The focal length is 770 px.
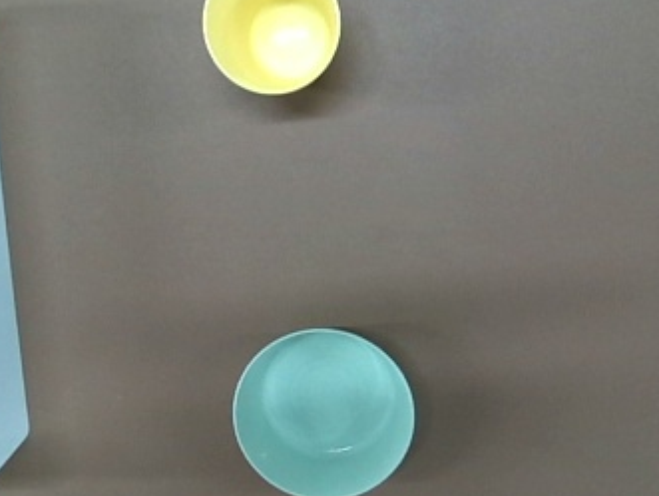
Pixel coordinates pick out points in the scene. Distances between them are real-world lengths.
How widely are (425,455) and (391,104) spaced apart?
0.830 feet

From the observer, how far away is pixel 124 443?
0.576 meters

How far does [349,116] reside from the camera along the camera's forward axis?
1.708 ft

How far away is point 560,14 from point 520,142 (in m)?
0.085

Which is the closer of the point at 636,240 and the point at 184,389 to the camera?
the point at 636,240

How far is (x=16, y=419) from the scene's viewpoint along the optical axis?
554 millimetres

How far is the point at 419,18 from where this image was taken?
0.506 meters

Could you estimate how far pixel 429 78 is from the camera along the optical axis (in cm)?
51.1

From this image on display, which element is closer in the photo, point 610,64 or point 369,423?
point 610,64

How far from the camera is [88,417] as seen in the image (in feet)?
1.882

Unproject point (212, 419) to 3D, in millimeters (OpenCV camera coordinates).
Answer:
(-86, 126, 568)

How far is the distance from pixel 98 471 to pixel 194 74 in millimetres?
301

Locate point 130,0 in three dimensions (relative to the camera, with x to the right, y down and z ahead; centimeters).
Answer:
(-13.0, -16.2, 51.8)

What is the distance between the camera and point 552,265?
1.735 feet

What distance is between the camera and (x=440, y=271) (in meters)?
0.536

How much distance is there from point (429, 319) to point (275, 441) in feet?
0.460

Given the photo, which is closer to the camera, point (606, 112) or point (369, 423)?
point (606, 112)

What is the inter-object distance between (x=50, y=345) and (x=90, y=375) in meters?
0.036

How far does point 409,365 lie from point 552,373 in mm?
103

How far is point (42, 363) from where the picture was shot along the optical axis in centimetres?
56.8

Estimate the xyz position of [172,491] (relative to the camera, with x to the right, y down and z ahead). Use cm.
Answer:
(-11.8, 18.3, 58.0)
